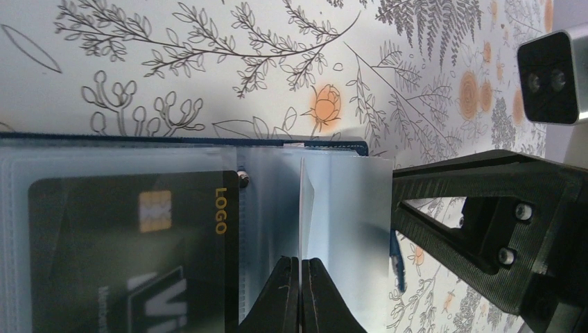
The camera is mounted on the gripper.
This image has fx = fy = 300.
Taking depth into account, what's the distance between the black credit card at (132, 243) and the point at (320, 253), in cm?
7 cm
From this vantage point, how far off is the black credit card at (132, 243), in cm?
9 cm
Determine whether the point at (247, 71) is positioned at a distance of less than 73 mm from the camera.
no
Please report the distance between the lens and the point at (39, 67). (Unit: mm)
76 mm
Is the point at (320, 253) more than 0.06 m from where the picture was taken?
yes
